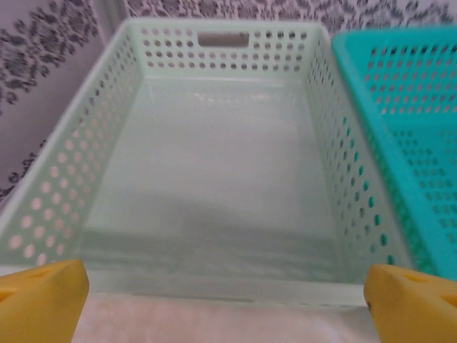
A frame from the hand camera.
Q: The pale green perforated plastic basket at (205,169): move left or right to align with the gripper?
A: right
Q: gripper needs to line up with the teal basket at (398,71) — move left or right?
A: right
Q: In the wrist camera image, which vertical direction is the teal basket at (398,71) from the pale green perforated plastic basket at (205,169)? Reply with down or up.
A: up
